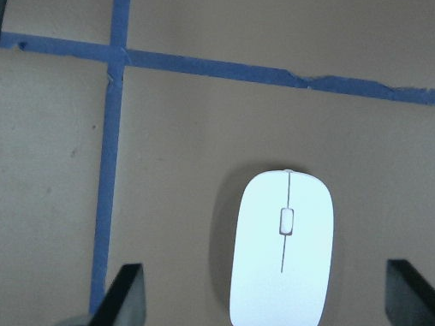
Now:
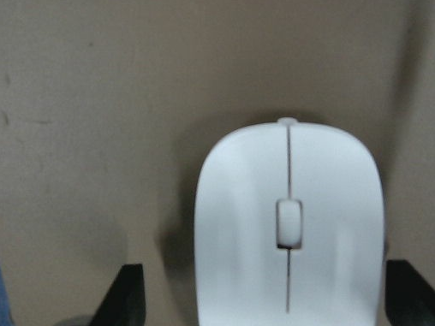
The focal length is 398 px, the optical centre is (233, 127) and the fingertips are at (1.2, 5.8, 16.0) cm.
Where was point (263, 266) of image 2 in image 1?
[270, 242]
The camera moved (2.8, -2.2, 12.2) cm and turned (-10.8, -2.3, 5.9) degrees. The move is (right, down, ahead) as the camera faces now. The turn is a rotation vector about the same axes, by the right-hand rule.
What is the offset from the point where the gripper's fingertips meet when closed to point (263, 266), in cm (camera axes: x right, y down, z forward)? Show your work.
In image 1: (270, 242)
Lens distortion: small
Corrected for the turn = (270, 242) rotated by (10.8, 2.3, -5.9) degrees = (292, 159)
Shift in y = 159 - 266 = -107 px
Pixels from centre = 159 - 127 = 32 px
Depth = (focal length · move down - pixels from centre · move ahead) / shift = (398 · (-2.2) - 32 · 12.2) / (-107) = (-875.6 - 390.4) / (-107) = -1266 / (-107) = 11.8 cm
Right of the camera = (x - centre x) · depth / focal length = (263 - 233) · 11.8 / 398 = 0.9 cm
Down from the camera = (y - centre y) · depth / focal length = (266 - 127) · 11.8 / 398 = 4.1 cm
Offset = (right, down, depth) - fingertips = (0.9, 4.1, 11.8) - (1.2, 5.8, 16.0) = (-0.3, -1.7, -4.2) cm
Would closing now pinch that exact spot? no
